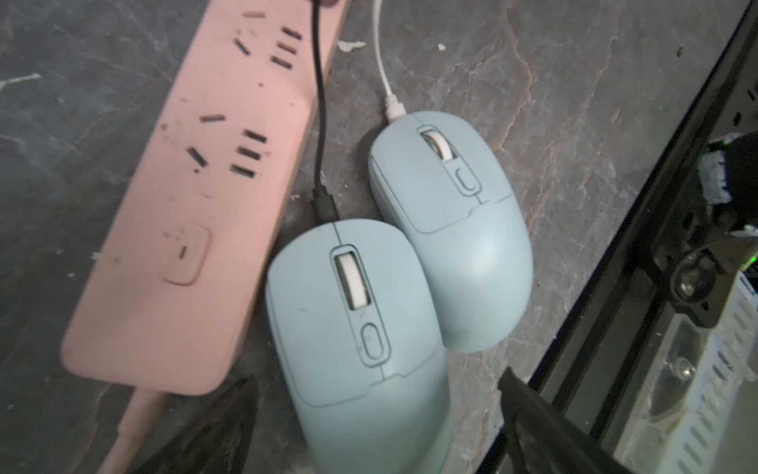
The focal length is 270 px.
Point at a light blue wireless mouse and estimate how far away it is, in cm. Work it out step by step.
Pixel: (440, 186)
Edge pixels: (405, 115), (509, 332)
Size in pixels = √((509 - 405)² + (332 - 115)²) = 241 px
True size ≈ 10.1 cm
Depth = focal length · true size / size in pixels = 270 · 10.1 / 241 = 11.3 cm
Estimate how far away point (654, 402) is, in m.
0.16
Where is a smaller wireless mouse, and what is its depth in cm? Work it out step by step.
Pixel: (348, 298)
Edge pixels: (284, 372), (440, 334)
Size in pixels = √((440 - 284)² + (372 - 334)²) = 161 px
True size ≈ 5.5 cm
Depth = focal length · true size / size in pixels = 270 · 5.5 / 161 = 9.2 cm
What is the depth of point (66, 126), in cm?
10.3
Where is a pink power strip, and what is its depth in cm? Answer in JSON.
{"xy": [162, 316], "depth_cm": 8.1}
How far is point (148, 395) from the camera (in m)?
0.09
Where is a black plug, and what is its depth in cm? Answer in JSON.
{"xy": [325, 208], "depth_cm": 11.1}
